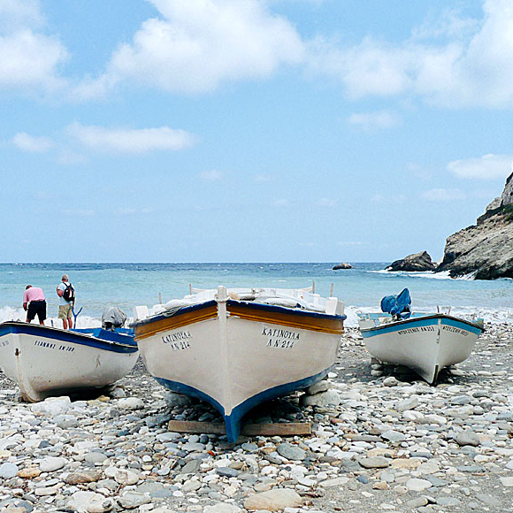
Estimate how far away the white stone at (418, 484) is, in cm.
555.1
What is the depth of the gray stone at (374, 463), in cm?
618.8
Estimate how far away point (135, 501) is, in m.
5.410
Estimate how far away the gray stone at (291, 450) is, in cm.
666.4
